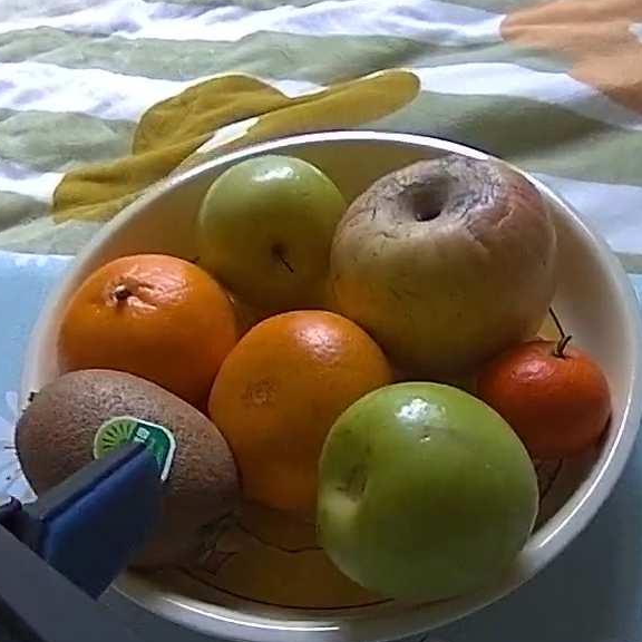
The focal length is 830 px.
Question: One person says the small tangerine near (551, 398) is left of the green apple near (425, 492) in the camera view; another says right. Which word did the correct person use: left or right?
Answer: Right.

Question: Poking the small tangerine near (551, 398) so it drifts toward the green apple near (425, 492): left or right side, as the camera sees it?
Answer: Right.

Question: Once the photo is flipped top to bottom, which side of the frame holds the russet apple near (446, 262), right or left?
Answer: Right.

